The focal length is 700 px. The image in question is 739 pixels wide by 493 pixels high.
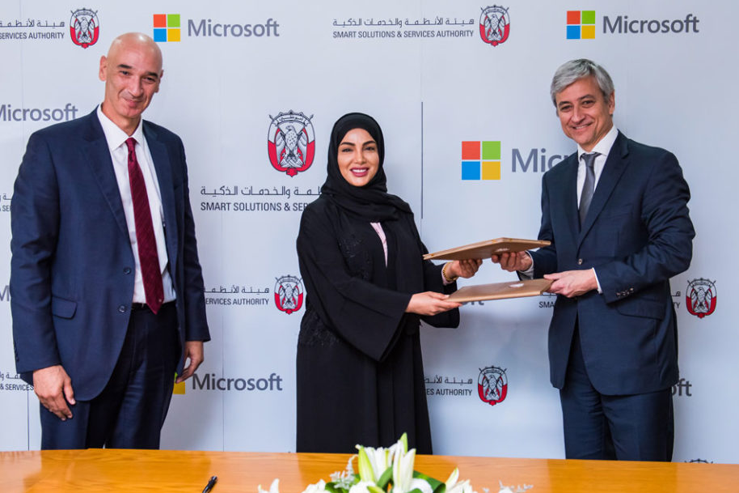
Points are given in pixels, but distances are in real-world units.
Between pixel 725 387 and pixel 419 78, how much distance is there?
2070 millimetres

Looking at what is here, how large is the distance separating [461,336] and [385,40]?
147 cm

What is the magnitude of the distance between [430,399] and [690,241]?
4.86 ft

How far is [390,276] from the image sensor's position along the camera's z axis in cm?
265

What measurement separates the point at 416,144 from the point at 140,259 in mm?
1497

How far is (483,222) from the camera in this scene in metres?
3.37

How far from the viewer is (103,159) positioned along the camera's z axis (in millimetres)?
2345

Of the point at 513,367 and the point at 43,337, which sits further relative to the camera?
the point at 513,367

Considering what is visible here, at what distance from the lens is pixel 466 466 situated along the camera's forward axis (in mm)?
1653

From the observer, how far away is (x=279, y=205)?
3.38m

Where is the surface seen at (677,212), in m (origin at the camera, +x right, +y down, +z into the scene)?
(1.10, -0.12, 2.50)

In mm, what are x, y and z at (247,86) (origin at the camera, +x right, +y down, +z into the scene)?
(-587, -772, 3355)

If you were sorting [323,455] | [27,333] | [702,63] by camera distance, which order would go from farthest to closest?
[702,63]
[27,333]
[323,455]

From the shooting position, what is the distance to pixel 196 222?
11.2 ft

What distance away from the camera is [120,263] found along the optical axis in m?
2.33

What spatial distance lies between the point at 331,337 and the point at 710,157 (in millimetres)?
1988

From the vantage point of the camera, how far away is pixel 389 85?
3.33 m

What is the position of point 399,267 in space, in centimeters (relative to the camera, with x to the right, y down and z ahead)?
(11, 8, 264)

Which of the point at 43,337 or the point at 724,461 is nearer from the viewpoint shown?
the point at 43,337

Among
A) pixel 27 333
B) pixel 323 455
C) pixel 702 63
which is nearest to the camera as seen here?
pixel 323 455

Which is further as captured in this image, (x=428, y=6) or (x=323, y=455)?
(x=428, y=6)

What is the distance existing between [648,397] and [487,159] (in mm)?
1327

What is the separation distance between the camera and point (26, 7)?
3333 mm
